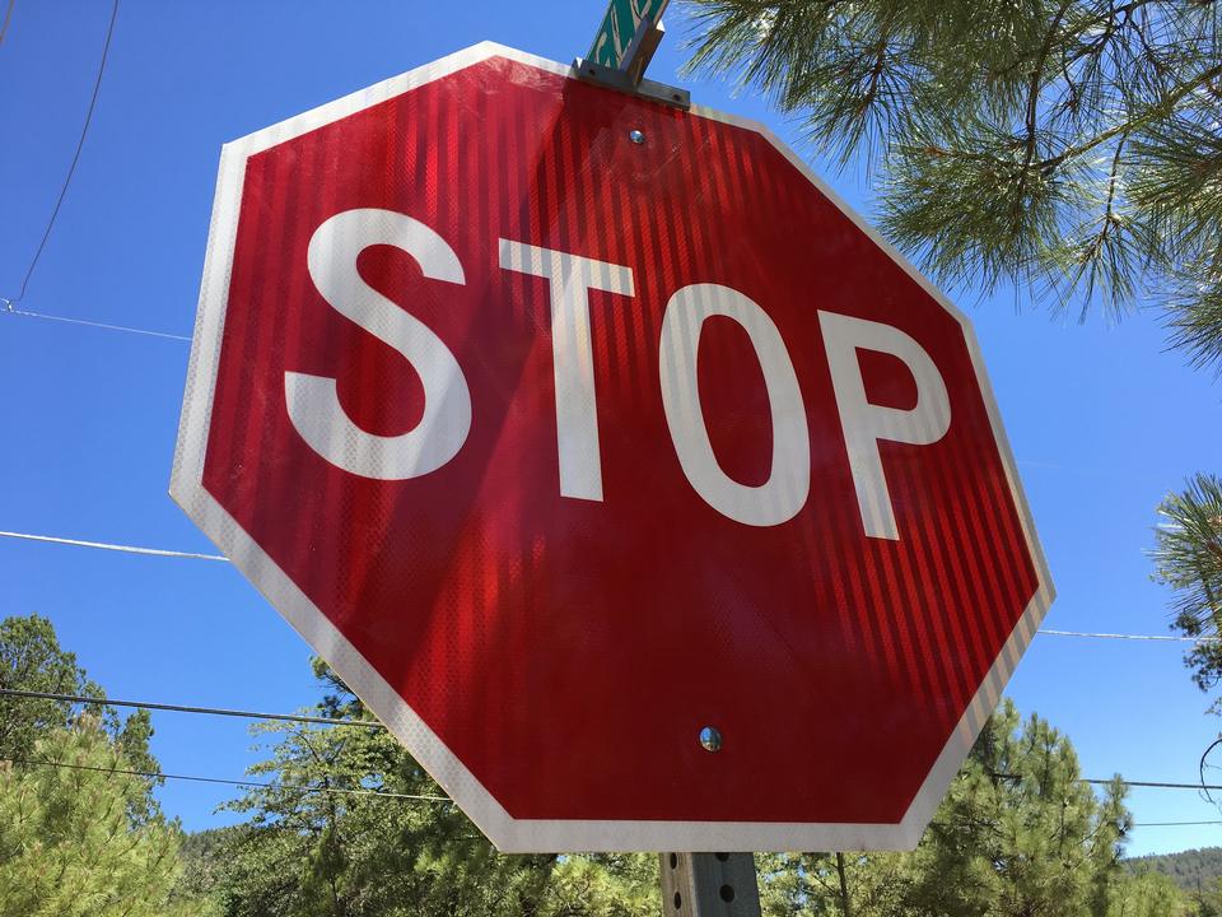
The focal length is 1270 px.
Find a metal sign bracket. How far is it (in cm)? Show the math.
Location: (635, 70)
Opposite edges: (575, 59), (690, 93)
Size in pixels = sqrt((690 - 575)**2 + (93 - 59)**2) = 120 px
Real size ~ 12.3 cm
Distance = focal length * real size / size in pixels = 1270 * 12.3 / 120 = 130.2 cm
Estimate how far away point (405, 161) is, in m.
1.134
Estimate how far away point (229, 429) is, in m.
0.939
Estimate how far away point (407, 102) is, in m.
1.175
